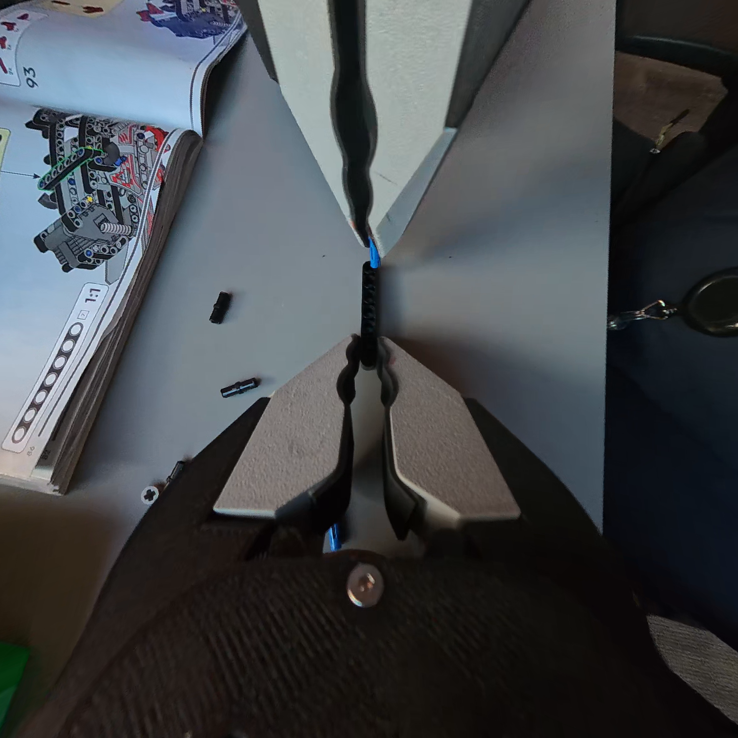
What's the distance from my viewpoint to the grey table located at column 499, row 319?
15.9 centimetres
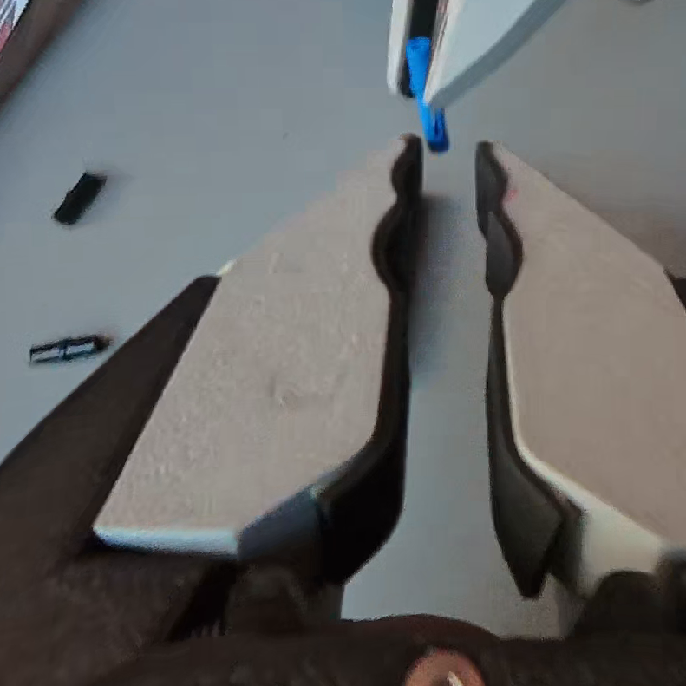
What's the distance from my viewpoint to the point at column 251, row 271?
9.9 centimetres
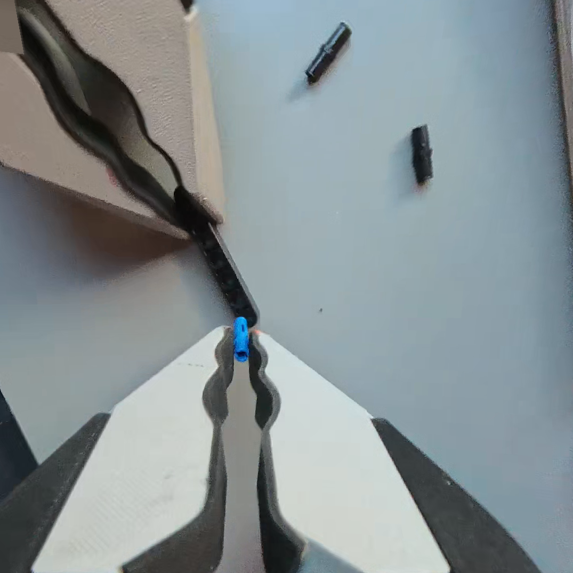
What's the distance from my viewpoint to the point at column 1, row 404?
21.3 centimetres
